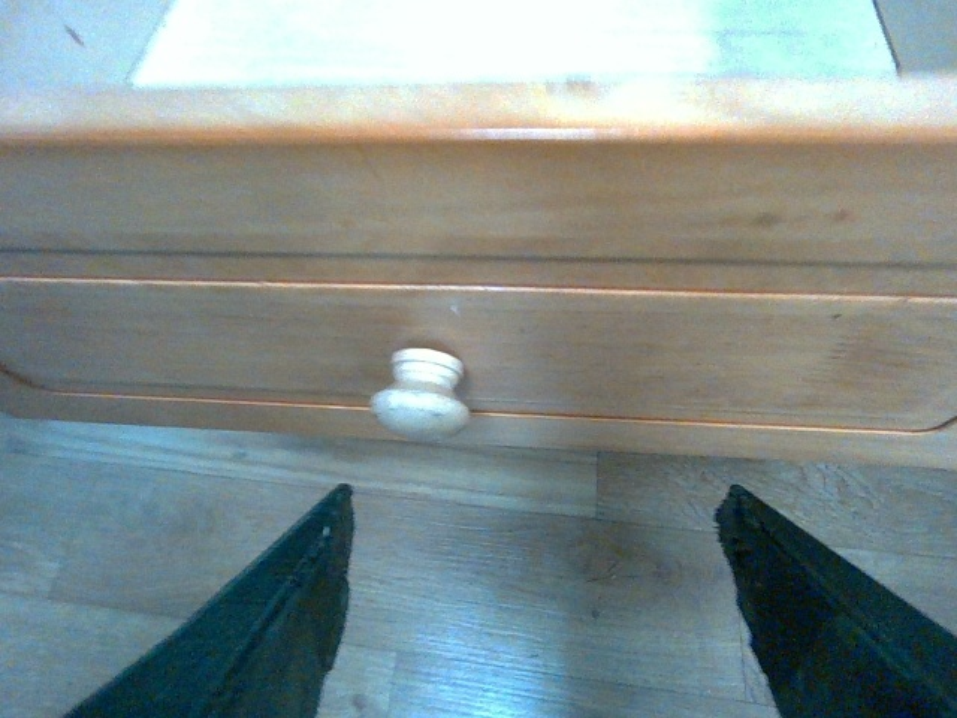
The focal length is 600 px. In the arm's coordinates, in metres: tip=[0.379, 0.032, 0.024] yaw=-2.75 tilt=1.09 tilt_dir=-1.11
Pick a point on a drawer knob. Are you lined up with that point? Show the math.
Drawer knob: at (420, 407)
Going straight down, the gripper lands at: (550, 676)
Gap right in the image ≈ -0.025 m
Gap up in the image ≈ 0.033 m
Image right, in the arm's axes = (cos(yaw), sin(yaw)) = (cos(-2.75), sin(-2.75)) = (-0.924, -0.382)
Image up, in the arm's axes = (-sin(yaw), cos(yaw)) = (0.382, -0.924)
Move = gap right × image right + gap up × image up = -0.025 × (-0.924, -0.382) + 0.033 × (0.382, -0.924) = (0.036, -0.021) m
Goal = tip + move = (0.379, 0.032) + (0.036, -0.021) = (0.415, 0.011) m
Distance to move = √(0.036² + (-0.021)²) = 0.042 m
Lined up (within 0.02 m)? 0.042 ≥ 0.02, so no
